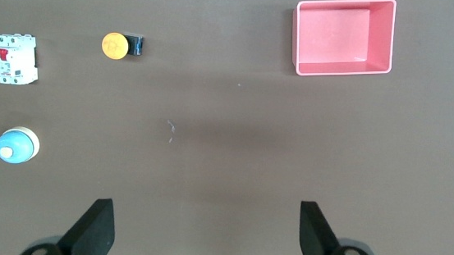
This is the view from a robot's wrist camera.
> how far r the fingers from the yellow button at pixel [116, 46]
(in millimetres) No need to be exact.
roughly 362 mm
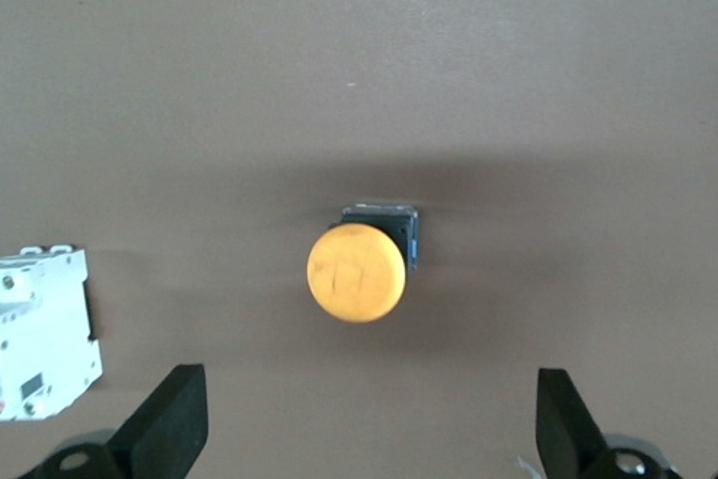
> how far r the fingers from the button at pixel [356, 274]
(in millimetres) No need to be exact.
roughly 62 mm
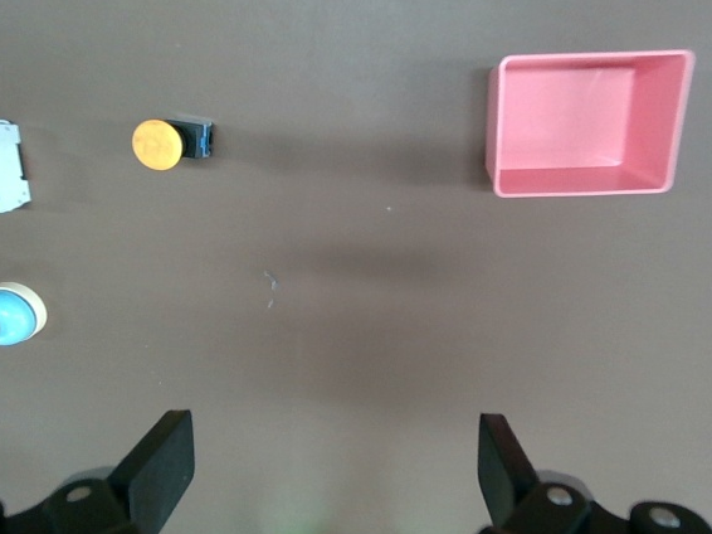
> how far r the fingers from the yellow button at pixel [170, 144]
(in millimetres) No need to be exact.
roughly 296 mm
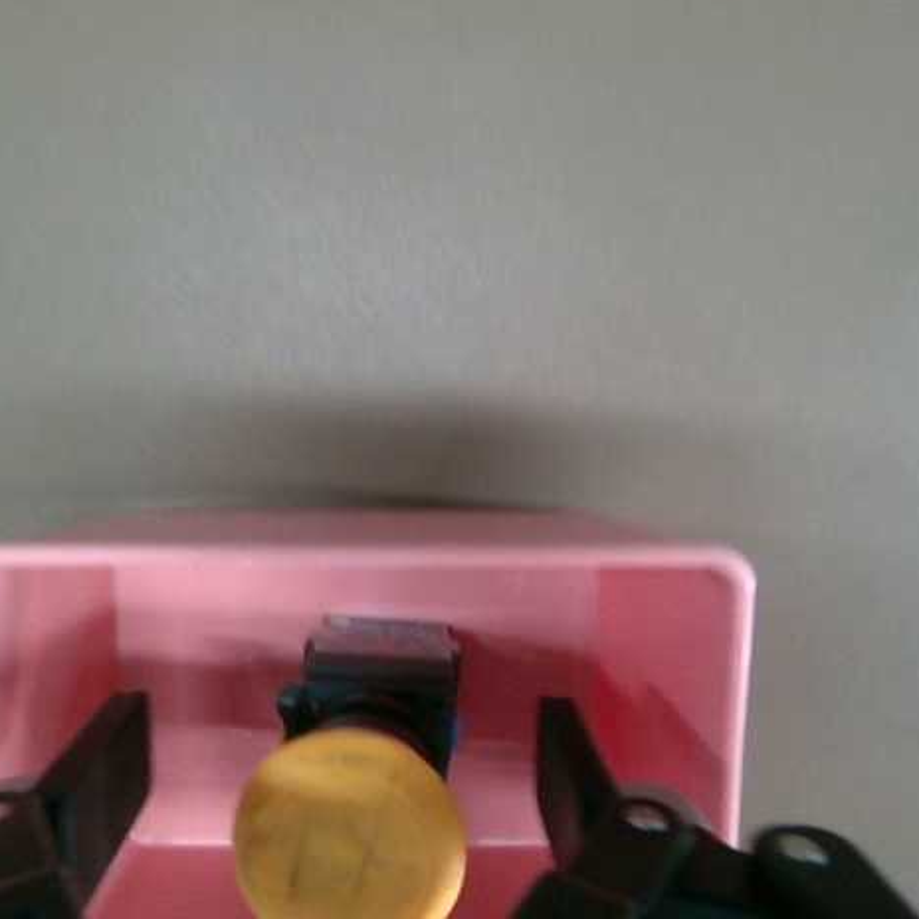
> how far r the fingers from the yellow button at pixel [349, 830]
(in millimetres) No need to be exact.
roughly 39 mm
